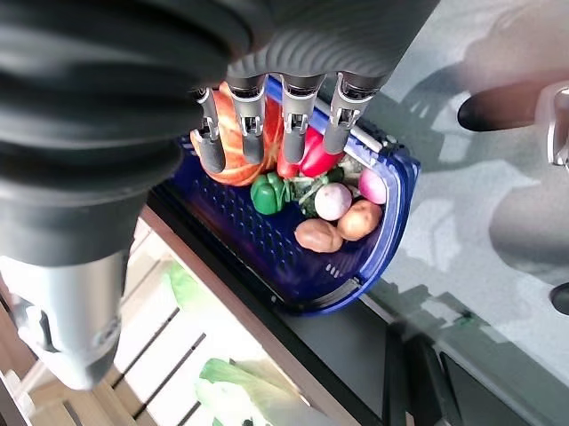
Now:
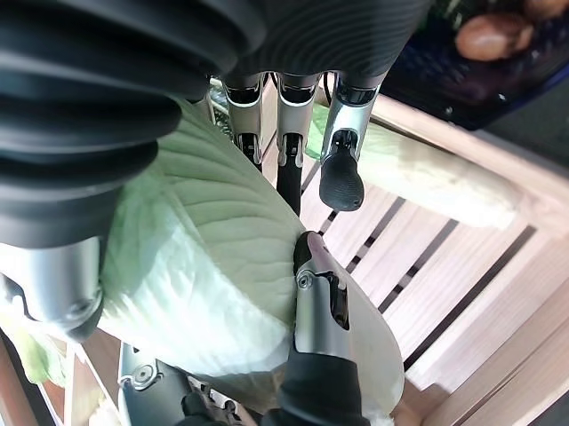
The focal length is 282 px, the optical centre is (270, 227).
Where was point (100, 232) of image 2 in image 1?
on the gripper
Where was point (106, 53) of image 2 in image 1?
on the gripper
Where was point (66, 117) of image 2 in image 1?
on the gripper
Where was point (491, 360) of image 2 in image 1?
out of view
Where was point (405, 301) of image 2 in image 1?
out of view
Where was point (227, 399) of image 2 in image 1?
out of view
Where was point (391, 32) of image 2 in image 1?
on the gripper
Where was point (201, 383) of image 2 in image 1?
out of view
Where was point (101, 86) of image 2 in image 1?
on the gripper
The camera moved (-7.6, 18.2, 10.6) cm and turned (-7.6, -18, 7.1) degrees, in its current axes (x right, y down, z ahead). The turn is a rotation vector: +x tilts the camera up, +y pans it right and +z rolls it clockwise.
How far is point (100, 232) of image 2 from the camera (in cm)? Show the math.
Match in image 1: it moves with the camera, so can't triangulate
Depth ≈ 6.5 cm
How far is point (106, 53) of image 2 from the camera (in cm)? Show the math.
Match in image 1: it moves with the camera, so can't triangulate
Depth ≈ 4.3 cm
